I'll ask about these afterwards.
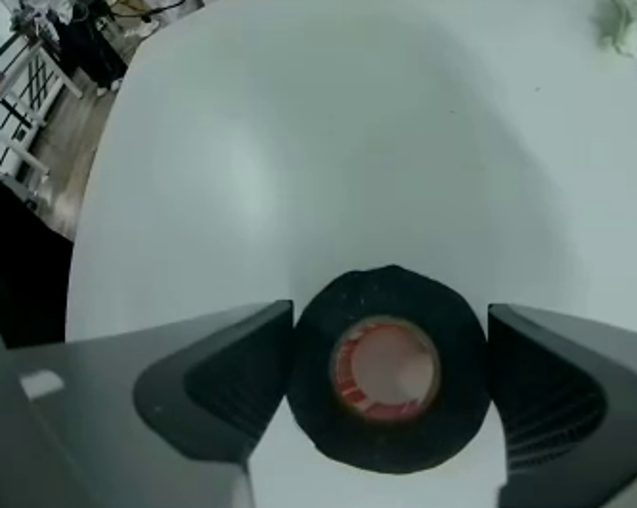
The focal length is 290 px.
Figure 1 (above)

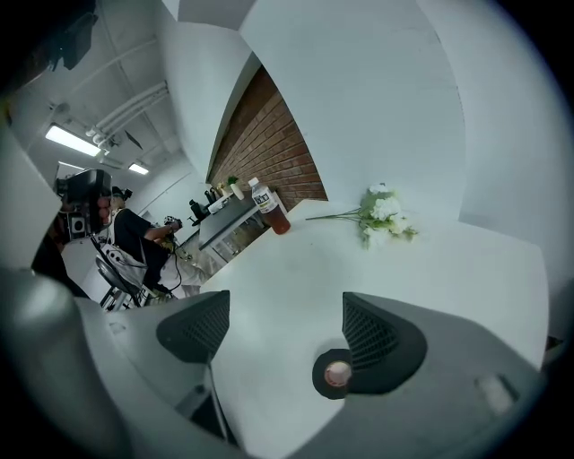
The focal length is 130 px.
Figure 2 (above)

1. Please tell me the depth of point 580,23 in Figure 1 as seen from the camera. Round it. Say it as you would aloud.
four inches
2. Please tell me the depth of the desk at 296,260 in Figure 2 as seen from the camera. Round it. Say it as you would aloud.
thirteen inches
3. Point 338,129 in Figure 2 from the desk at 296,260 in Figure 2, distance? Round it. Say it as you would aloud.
thirteen inches
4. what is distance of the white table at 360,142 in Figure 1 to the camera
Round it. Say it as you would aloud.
six inches
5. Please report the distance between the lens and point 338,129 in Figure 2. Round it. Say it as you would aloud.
eleven inches
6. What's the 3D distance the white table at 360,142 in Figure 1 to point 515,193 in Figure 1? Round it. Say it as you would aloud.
four inches
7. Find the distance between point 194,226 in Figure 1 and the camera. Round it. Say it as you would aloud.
seven inches
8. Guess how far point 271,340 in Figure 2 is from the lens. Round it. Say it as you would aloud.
nine inches
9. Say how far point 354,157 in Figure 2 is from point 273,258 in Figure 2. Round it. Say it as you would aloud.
fourteen inches
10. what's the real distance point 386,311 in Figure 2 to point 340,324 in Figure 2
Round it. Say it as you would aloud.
seven inches
